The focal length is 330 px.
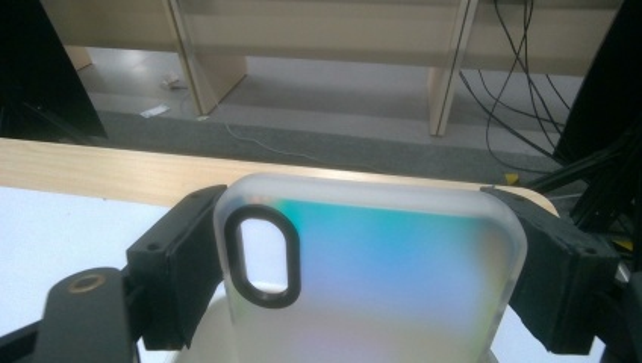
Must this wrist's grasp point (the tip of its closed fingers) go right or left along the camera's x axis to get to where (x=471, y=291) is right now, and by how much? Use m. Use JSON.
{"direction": "right", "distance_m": 0.027}

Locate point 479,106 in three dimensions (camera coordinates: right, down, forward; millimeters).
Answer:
(848, -403, 1758)

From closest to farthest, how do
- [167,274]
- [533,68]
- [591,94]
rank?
[167,274] → [591,94] → [533,68]

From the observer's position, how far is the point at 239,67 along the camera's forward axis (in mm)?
1999

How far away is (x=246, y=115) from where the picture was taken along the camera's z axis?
1.710 m

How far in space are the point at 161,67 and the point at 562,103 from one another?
94.12 inches

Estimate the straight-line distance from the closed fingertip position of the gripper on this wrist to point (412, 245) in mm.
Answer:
41

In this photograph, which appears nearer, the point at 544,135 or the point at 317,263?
the point at 317,263

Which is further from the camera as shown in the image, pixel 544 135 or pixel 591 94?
pixel 544 135

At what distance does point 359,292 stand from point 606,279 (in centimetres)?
5.2

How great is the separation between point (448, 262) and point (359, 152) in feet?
4.602

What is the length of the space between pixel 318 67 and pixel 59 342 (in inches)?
90.15

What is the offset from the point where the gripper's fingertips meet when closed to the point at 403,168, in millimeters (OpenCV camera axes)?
(336, -61, 1266)

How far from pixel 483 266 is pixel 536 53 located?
4.786ft

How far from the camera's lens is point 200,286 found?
81 mm

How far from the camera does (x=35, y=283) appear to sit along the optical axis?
0.231 metres

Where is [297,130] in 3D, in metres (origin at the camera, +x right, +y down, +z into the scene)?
(-0.115, -0.247, 1.598)

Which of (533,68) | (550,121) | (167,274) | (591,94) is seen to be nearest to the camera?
(167,274)

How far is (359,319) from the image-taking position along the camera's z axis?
84 mm

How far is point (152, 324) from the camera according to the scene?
0.073m

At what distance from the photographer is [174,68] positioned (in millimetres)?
2187

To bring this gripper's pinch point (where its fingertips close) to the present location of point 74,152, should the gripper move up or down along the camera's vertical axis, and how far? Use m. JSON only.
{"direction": "up", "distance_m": 0.042}

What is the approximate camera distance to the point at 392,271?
0.251ft

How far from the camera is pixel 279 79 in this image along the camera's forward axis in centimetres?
205.8

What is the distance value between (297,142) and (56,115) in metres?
0.941

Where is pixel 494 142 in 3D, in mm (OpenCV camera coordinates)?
(793, -178, 1499)

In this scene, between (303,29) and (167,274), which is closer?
(167,274)
